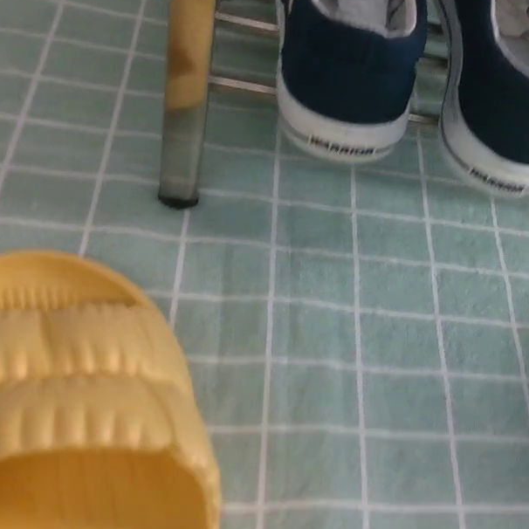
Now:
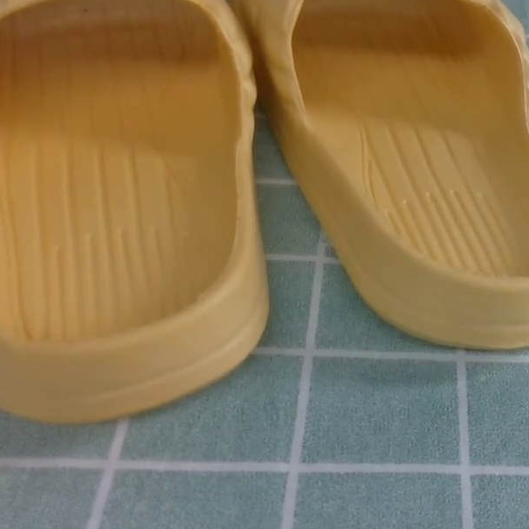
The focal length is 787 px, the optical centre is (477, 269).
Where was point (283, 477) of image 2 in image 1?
out of view
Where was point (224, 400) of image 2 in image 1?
out of view
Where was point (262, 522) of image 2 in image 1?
out of view
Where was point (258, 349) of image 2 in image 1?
out of view
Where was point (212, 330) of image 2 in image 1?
out of view
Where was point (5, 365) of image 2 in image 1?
out of view
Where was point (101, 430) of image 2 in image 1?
out of view
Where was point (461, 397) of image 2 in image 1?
out of view
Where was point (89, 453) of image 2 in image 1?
out of view
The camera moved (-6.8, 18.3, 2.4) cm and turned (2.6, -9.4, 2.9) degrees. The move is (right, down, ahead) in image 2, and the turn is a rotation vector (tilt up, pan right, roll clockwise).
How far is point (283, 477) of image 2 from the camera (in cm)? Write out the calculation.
Same point in image 1: out of view, so can't triangulate
Depth by eye ≈ 21.4 cm
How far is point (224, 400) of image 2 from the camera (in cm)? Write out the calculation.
Same point in image 1: out of view, so can't triangulate
Depth by eye ≈ 22.7 cm
